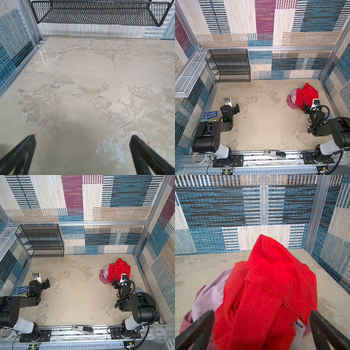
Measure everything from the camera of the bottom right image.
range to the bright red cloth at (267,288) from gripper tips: 4cm
